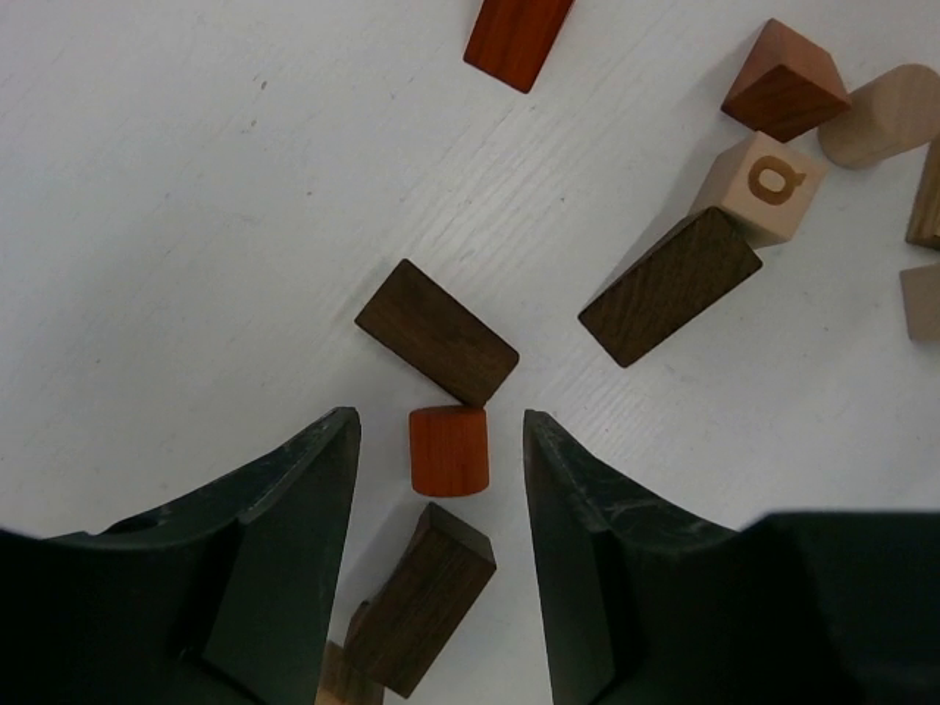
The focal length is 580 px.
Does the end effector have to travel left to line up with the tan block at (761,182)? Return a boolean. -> False
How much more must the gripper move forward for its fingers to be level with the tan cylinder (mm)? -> Roughly 117 millimetres.
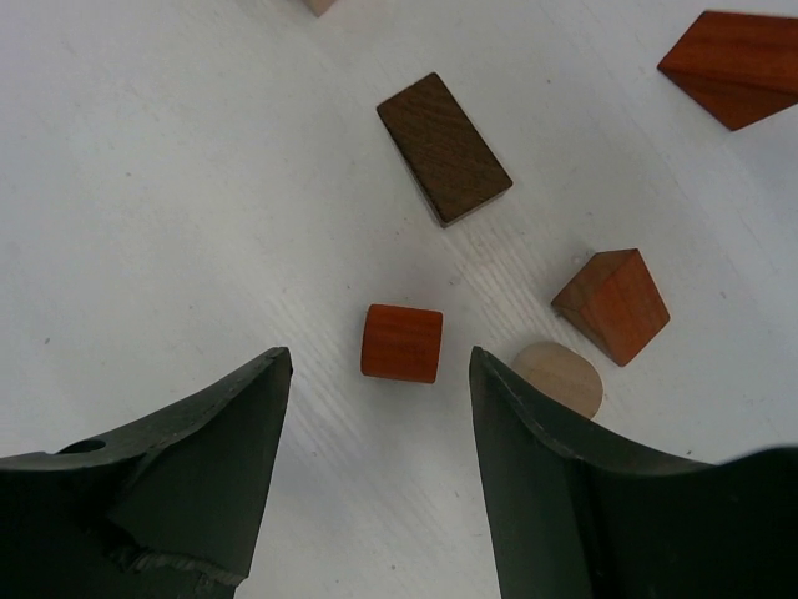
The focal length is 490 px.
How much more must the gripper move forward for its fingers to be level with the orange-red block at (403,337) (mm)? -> Roughly 28 millimetres.
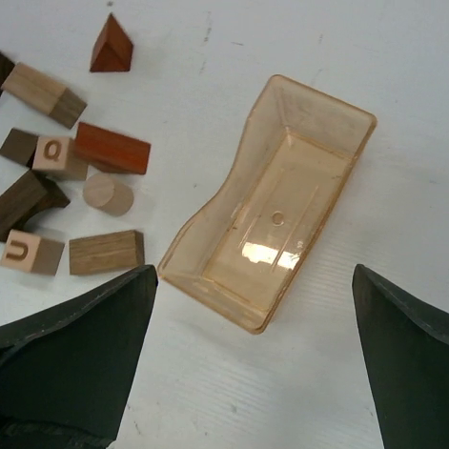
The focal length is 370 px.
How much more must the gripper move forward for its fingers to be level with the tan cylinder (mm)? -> Roughly 129 millimetres.
